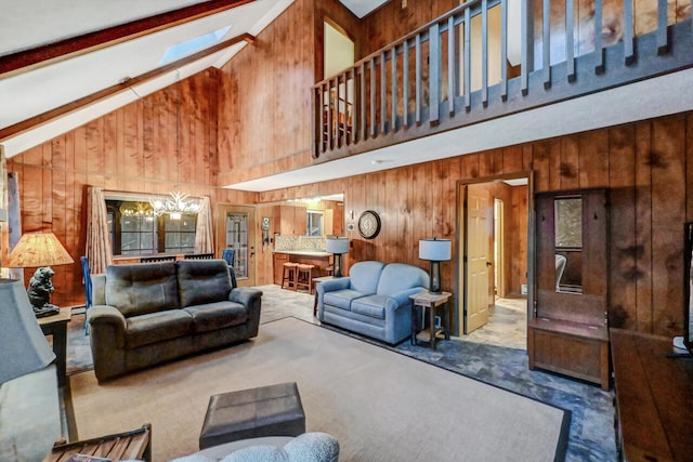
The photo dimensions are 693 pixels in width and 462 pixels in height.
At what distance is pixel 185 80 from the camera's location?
6539 mm

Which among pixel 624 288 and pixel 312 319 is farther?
pixel 312 319

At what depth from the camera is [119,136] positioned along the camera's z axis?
5652 mm

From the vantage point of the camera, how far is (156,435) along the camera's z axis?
204 centimetres

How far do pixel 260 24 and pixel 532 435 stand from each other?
7042 mm

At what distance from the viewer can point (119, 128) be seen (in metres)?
5.65

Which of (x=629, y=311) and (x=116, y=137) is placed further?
(x=116, y=137)

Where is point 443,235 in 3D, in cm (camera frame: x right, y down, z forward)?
(135, 6, 412)

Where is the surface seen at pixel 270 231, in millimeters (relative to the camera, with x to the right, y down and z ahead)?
(-2038, 0, 7902)

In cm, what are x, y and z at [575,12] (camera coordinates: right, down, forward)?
(218, -208, 282)

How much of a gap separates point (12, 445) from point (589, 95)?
474cm

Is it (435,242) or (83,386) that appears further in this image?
(435,242)

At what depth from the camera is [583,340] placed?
2709 millimetres

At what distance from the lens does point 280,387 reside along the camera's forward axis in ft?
6.32

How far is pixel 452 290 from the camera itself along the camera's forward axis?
4.04m

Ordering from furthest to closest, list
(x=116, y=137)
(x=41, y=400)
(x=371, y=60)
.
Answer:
(x=116, y=137) → (x=371, y=60) → (x=41, y=400)

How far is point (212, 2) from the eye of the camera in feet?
10.3

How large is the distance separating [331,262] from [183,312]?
378 cm

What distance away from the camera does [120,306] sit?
10.8ft

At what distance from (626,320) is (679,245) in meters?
0.81

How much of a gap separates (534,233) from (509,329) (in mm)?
1768

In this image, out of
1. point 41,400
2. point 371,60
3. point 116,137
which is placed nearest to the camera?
point 41,400

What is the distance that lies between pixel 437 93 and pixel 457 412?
2823mm
